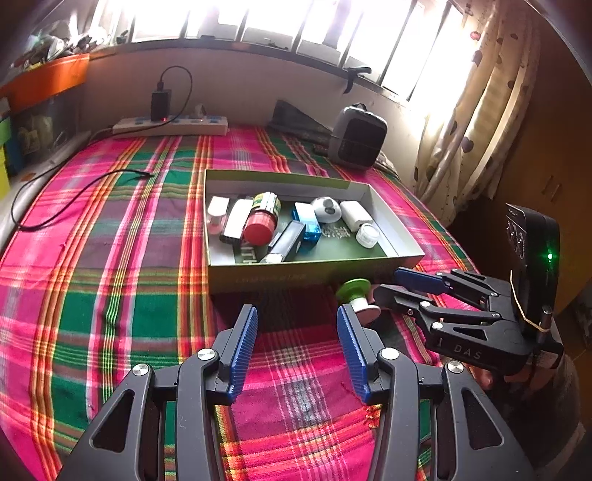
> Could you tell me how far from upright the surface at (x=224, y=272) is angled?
about 1 degree
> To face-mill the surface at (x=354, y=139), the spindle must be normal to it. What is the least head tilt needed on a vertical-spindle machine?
about 84 degrees
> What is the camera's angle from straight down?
about 50 degrees
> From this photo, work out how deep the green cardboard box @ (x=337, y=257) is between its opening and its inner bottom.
about 0.034 metres
